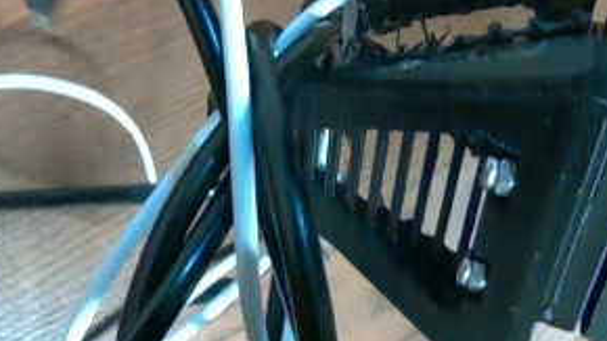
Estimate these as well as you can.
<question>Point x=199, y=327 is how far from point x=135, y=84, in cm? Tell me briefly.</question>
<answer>Straight-line distance, point x=135, y=84 to point x=199, y=327: 11.8 centimetres.</answer>
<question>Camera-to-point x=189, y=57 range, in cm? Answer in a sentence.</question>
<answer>The picture puts point x=189, y=57 at a depth of 32.4 centimetres.</answer>
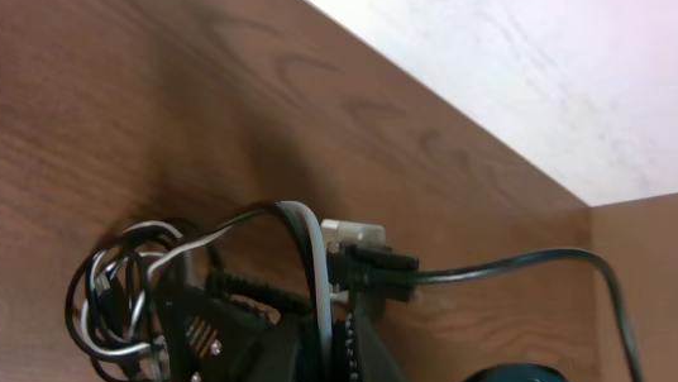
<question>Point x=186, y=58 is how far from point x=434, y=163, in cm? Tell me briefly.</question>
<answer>Straight-line distance, point x=434, y=163 to point x=186, y=58: 36.6 centimetres.</answer>
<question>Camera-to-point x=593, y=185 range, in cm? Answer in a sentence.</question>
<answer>The picture puts point x=593, y=185 at a depth of 83.5 centimetres.</answer>
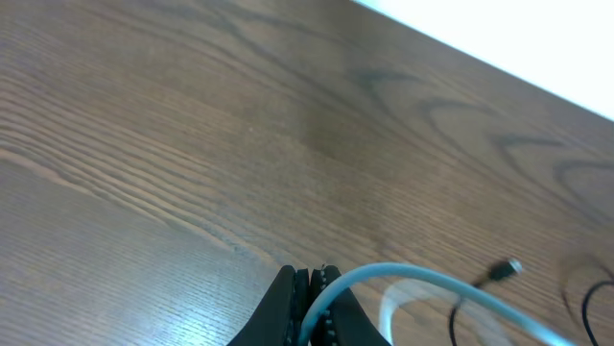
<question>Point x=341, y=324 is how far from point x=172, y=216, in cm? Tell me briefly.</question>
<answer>Straight-line distance, point x=172, y=216 to point x=341, y=324: 32.0 centimetres.</answer>
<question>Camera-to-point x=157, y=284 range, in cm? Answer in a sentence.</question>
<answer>The picture puts point x=157, y=284 at a depth of 32.7 centimetres.</answer>
